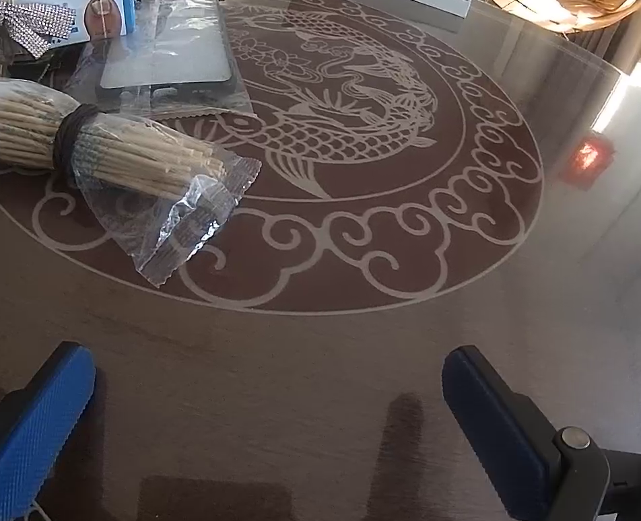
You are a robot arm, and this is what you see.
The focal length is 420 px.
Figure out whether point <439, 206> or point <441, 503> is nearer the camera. Point <441, 503>
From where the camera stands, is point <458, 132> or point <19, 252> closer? Point <19, 252>
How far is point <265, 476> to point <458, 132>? 0.198 m
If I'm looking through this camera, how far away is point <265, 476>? 0.102 m
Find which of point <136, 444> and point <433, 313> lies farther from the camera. Point <433, 313>
